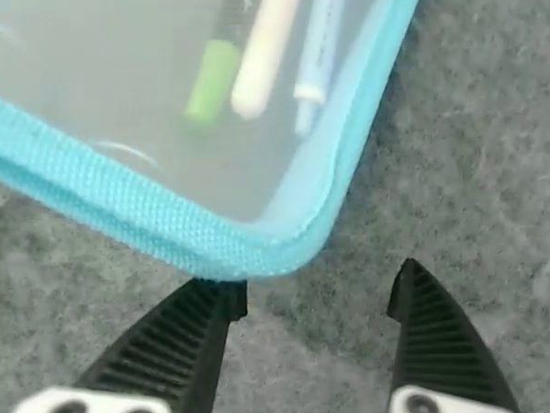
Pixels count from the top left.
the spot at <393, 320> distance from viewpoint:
181 millimeters
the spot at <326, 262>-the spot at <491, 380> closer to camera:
the spot at <491, 380>
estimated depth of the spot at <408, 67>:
195 millimeters
